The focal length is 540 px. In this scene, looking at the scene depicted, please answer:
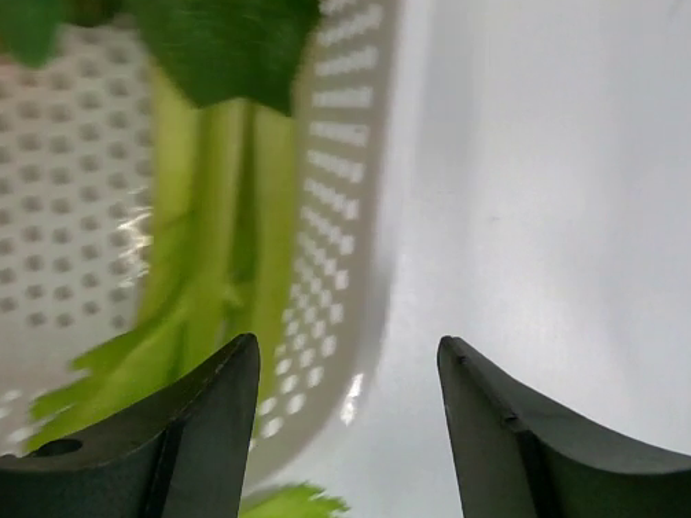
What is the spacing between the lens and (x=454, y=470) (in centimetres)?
27.6

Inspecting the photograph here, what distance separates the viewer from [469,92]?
238 mm

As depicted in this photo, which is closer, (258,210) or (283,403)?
(258,210)

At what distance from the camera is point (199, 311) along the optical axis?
18.5 centimetres

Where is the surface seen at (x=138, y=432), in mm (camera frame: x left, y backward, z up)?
(31, -81, -26)

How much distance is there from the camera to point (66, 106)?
207 mm

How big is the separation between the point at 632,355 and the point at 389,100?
188 mm

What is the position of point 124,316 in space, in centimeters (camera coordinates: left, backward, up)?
(9.3, -22.6, -2.4)

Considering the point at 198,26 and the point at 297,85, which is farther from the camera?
the point at 297,85

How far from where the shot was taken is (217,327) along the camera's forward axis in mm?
189

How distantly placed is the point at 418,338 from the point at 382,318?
22 millimetres

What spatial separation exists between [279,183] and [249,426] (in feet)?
0.33

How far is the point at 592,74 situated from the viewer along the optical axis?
0.25m

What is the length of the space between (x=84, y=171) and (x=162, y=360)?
8.6cm

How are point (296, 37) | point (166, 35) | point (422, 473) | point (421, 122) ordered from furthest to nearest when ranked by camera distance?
point (422, 473) → point (421, 122) → point (296, 37) → point (166, 35)

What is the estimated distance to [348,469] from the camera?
26.5 centimetres

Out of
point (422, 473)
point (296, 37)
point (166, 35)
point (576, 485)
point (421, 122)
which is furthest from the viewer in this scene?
point (422, 473)

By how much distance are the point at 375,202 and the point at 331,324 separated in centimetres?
5.9

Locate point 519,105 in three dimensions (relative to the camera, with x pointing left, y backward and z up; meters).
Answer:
(-0.079, -0.244, 0.070)

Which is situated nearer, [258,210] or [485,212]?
[258,210]

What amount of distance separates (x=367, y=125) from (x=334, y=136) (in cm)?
1.5

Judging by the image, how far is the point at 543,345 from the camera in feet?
0.89

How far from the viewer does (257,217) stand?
7.89 inches
